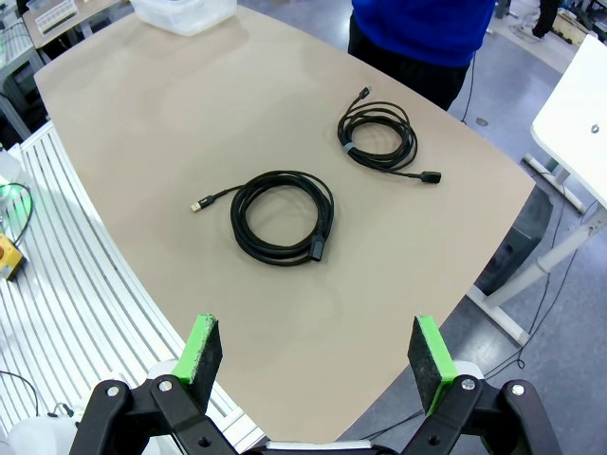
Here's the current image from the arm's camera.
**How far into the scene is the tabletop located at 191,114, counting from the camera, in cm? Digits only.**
59.2

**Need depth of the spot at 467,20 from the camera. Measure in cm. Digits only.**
60.7

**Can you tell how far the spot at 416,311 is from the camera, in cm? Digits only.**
42.1

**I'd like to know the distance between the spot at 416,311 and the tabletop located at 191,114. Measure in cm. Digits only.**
51.1

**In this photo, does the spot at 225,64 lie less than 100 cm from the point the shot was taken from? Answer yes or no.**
yes

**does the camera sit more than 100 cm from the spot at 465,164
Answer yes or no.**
no

